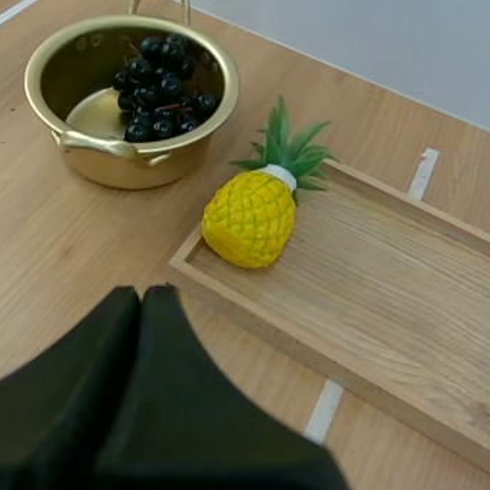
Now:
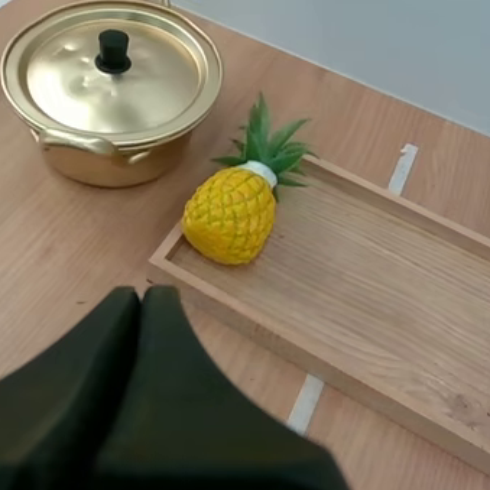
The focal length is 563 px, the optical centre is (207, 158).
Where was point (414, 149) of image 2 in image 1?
[435, 153]
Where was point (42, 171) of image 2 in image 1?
[63, 173]
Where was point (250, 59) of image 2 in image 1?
[270, 63]
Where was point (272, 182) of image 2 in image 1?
[292, 186]
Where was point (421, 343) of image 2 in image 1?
[442, 350]
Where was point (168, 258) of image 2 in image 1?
[187, 260]
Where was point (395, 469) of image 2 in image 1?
[415, 477]
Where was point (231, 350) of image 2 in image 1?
[250, 354]
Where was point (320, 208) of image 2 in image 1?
[339, 213]
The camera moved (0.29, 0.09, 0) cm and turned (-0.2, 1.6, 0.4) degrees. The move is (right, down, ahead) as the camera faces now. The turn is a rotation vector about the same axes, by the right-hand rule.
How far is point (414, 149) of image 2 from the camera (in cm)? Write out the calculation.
Match in image 1: (435, 153)
Lens distortion: small
With the camera's turn undone = (435, 153) rotated by (0.2, -1.6, -0.4) degrees = (417, 150)
Disparity in x = 417 − 414 = 3 px, too small to triangulate
Depth ≈ 51.9 cm
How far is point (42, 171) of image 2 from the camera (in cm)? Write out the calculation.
Match in image 1: (63, 173)
Lens distortion: small
With the camera's turn undone = (63, 173) rotated by (0.2, -1.6, -0.4) degrees = (46, 172)
Disparity in x = 46 − 42 = 4 px, too small to triangulate
Depth ≈ 45.4 cm
